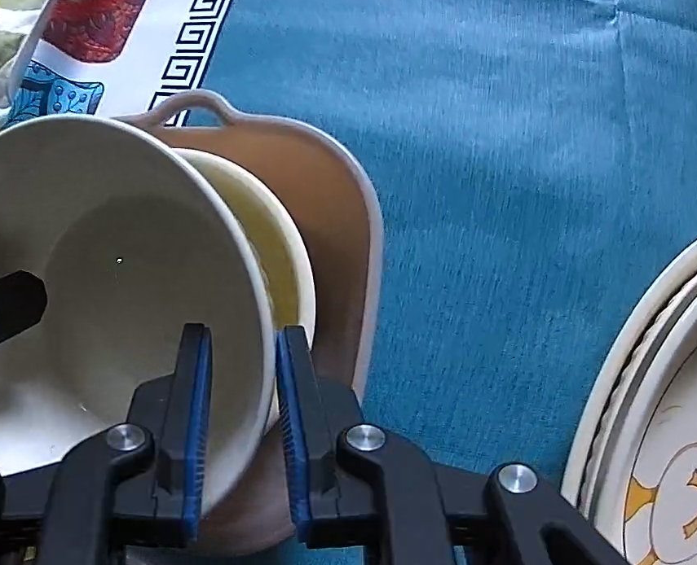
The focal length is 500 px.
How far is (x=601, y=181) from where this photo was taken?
203 mm

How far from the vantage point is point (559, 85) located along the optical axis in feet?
0.697

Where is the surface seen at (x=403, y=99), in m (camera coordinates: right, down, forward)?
(0.028, -0.084, 0.224)

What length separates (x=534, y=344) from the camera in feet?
0.647

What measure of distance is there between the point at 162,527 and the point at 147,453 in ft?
0.046

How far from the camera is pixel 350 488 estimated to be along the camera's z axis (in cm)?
7.8

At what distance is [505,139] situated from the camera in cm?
21.3

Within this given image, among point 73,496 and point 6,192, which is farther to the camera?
point 6,192

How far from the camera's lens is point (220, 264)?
15.0 centimetres

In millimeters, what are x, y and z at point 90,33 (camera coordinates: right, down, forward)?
(-158, -156, 255)

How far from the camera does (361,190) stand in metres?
0.159

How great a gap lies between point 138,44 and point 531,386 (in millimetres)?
280

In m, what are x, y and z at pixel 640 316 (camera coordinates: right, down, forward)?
(0.107, 0.015, 0.159)

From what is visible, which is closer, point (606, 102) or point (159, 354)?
point (159, 354)

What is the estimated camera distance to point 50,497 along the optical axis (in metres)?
0.061

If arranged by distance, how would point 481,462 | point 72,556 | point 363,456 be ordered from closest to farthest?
point 72,556 → point 363,456 → point 481,462

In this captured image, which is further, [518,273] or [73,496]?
[518,273]

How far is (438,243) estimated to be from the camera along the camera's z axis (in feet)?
0.691

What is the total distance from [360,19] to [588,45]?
0.397 ft

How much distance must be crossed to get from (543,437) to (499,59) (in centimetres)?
17.1

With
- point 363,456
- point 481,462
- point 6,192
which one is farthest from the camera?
point 481,462

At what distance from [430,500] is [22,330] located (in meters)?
0.132

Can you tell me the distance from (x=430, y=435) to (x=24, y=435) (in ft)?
0.495
